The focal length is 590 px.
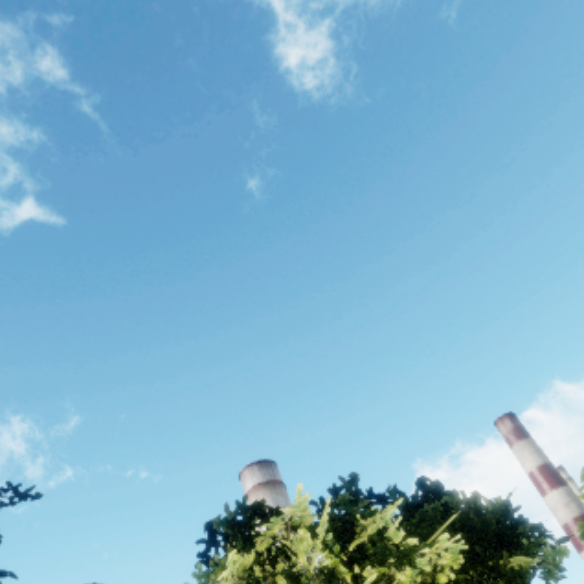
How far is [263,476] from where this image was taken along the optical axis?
7312 centimetres

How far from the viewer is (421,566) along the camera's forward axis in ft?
30.0

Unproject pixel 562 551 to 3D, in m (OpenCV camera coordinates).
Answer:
(7.44, 7.33, 15.92)

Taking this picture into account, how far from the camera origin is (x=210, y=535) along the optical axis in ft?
36.8

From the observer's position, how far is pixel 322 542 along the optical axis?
9.28m

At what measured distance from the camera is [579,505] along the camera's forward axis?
70407mm

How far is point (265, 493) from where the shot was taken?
234 feet

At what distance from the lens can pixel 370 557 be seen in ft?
32.6

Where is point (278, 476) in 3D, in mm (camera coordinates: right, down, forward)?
(-2065, 24731, 74165)

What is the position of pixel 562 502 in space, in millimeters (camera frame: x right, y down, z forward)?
(32694, 26275, 71009)

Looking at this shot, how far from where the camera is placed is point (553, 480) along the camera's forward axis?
73.1 meters

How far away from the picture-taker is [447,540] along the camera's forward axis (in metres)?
10.3
